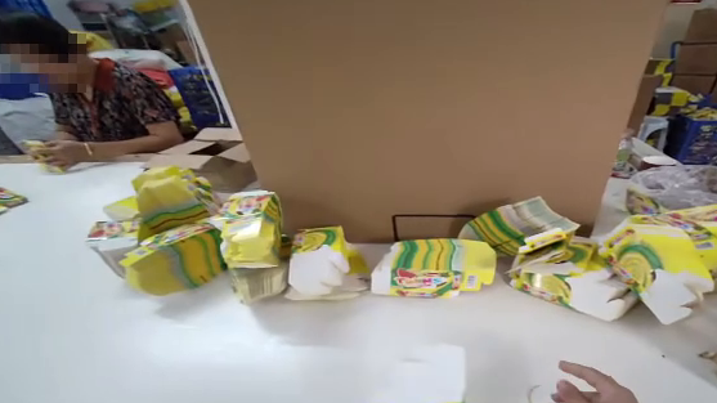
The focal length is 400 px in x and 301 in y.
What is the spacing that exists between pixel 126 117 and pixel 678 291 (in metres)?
1.735

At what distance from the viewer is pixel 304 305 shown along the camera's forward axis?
0.611 m

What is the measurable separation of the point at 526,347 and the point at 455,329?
3.98 inches

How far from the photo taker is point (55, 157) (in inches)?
56.58

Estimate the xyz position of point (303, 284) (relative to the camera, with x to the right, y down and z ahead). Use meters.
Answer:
(-0.080, 0.169, 0.603)

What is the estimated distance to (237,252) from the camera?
1.926 feet

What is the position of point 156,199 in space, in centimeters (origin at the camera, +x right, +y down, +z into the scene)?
(-33.8, 0.8, 77.7)

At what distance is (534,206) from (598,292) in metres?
0.193

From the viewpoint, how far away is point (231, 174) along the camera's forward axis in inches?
45.59

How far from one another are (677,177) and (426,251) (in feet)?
1.876

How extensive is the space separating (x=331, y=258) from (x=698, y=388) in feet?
1.747

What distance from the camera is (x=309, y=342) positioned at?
548mm

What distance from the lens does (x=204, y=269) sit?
72.9 centimetres

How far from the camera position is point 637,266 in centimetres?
49.3

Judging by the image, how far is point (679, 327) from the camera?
1.500 ft

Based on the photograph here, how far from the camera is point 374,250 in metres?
0.754

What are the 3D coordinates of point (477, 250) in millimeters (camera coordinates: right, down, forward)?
(192, 106, 618)

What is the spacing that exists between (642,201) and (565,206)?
230 mm
